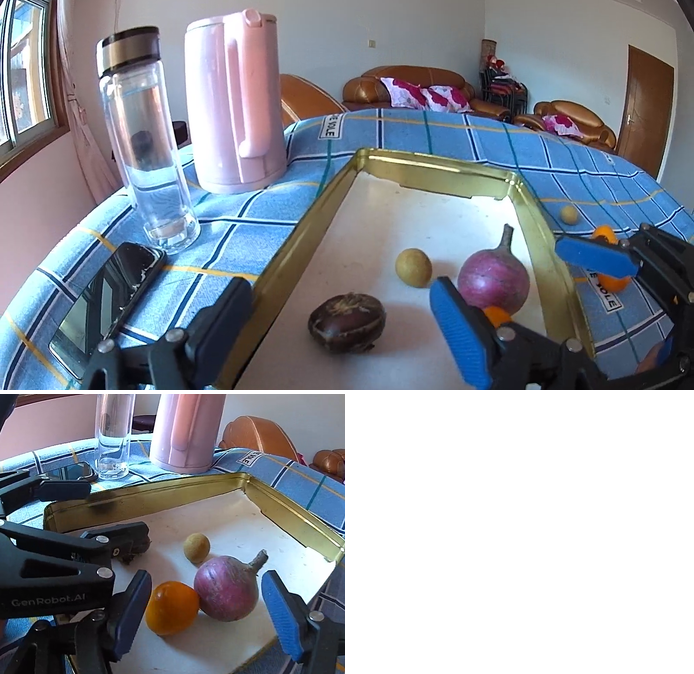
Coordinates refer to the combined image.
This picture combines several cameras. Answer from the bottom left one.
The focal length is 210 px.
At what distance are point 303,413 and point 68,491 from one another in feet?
8.764

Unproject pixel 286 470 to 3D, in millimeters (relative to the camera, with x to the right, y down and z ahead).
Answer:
(223, -125, 354)

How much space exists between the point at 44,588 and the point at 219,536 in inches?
8.02

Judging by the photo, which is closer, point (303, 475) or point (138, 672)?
point (138, 672)

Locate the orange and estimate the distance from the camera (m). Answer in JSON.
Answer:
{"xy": [171, 607], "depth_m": 0.130}

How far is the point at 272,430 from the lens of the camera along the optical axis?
1.129m

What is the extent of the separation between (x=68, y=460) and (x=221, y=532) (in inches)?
12.44

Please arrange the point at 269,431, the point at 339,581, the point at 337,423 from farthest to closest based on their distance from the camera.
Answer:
1. the point at 337,423
2. the point at 269,431
3. the point at 339,581

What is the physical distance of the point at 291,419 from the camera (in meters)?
1.885

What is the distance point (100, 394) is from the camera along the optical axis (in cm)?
26.3

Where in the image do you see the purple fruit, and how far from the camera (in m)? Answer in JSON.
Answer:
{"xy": [226, 589], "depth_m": 0.135}

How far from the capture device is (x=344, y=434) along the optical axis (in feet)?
5.811

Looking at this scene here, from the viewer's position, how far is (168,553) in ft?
0.699

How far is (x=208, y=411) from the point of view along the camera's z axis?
0.323m

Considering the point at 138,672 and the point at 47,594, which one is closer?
the point at 47,594

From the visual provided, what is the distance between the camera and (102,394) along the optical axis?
0.262 meters

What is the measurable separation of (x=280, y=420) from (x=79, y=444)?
2394 millimetres

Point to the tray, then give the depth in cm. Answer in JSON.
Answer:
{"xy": [298, 520], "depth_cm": 24.3}

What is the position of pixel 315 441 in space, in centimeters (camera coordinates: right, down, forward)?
(173.5, -113.5, 195.7)

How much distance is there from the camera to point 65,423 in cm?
128.4
